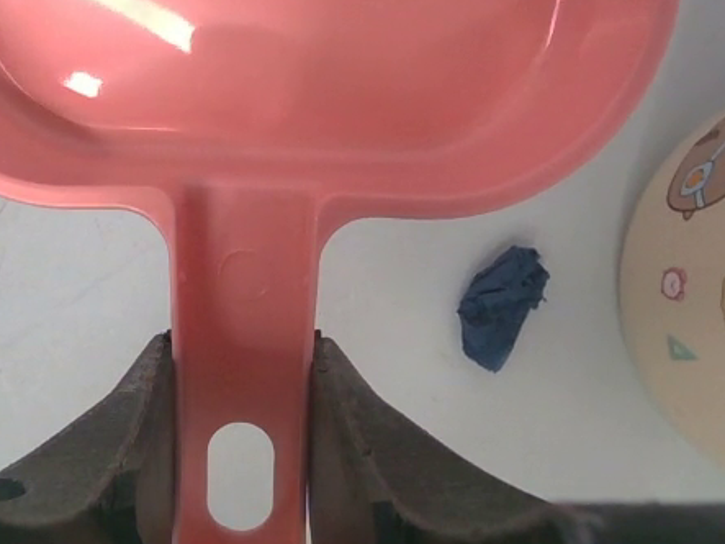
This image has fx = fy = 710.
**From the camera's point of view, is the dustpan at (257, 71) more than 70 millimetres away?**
Yep

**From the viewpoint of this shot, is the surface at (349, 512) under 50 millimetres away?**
Nope

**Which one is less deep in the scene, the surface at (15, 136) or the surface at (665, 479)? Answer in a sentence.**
Between the surface at (15, 136) and the surface at (665, 479), the one closer to the camera is the surface at (15, 136).

